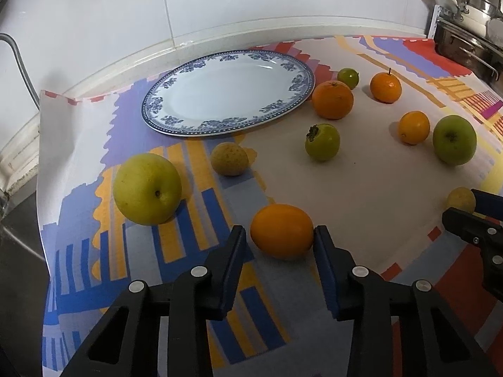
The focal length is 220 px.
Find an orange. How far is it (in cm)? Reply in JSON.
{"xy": [280, 228], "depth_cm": 10.5}
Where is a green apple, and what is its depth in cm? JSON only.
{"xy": [147, 184], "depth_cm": 11.1}
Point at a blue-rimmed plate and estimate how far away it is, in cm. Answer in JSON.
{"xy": [235, 90], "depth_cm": 23.9}
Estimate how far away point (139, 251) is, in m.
0.12
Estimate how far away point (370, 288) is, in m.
0.06
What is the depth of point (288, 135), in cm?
18.8
